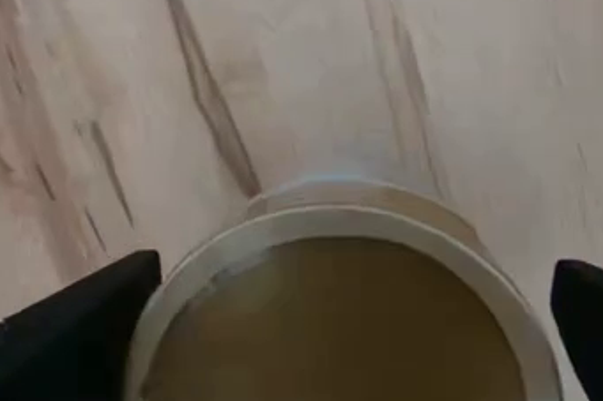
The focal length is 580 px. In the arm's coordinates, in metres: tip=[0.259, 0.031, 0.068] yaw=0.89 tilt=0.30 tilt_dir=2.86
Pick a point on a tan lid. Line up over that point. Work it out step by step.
Tan lid: pixel (336, 364)
Spot straight below the gripper: (361, 281)
Error right in the image ≈ -0.003 m
Error up in the image ≈ -0.003 m
Image right, in the arm's axes = (cos(yaw), sin(yaw)) = (cos(0.89), sin(0.89)) = (0.629, 0.777)
Image up, in the arm's axes = (-sin(yaw), cos(yaw)) = (-0.777, 0.629)
Move = error right × image right + error up × image up = -0.003 × (0.629, 0.777) + (-0.003) × (-0.777, 0.629) = (0.000, -0.004) m
New position = tip + move = (0.259, 0.031) + (0.000, -0.004) = (0.259, 0.027) m
Length of the move = √(0.000² + (-0.004)²) = 0.004 m
Lined up to begin with (within 0.02 m)? 0.004 < 0.02, so yes
